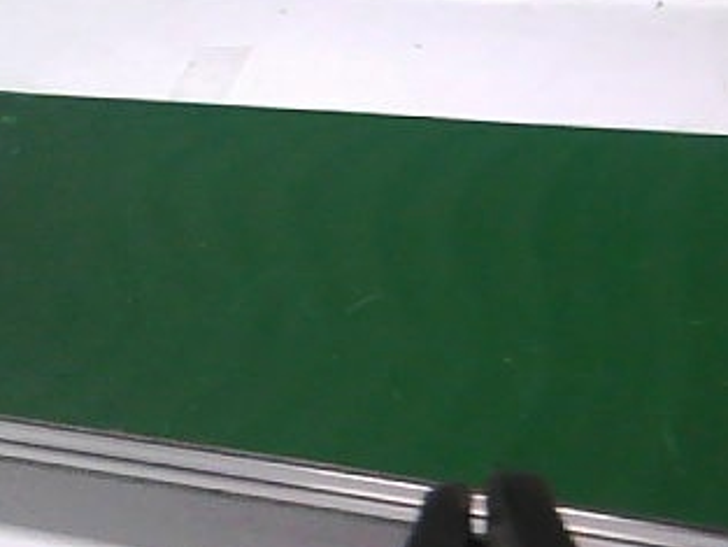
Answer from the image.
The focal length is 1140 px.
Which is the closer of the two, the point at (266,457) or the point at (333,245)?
The point at (266,457)

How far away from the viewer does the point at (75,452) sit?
361 millimetres

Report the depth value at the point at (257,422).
339 millimetres

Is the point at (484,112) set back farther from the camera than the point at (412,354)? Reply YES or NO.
YES

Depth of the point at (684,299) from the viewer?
333 millimetres

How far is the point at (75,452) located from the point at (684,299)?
190 millimetres

